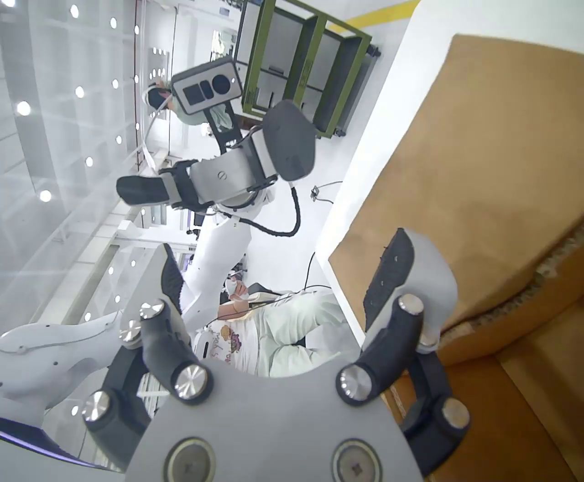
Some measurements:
### Let me check the distance from the point at x=287, y=243 to the point at x=387, y=27. (in meters) Number only.
1.92

### In this picture, how far from the camera is the point at x=216, y=16 (meters)? Number only.
4.71

### I want to know how far the point at x=286, y=93 is from the point at x=58, y=90. (in meters) Number only.
4.89

### From where this photo was taken, how far away is the point at x=457, y=365 (meters)? Number only.
0.20

### Figure out whether the point at x=58, y=90 or the point at x=469, y=157 is nearer the camera.
point at x=469, y=157

### Estimate depth: the point at x=286, y=93. (in meters) Number only.
1.54

### Along the viewing direction, how far away is the point at x=387, y=27 (meters)? Number only.
1.23

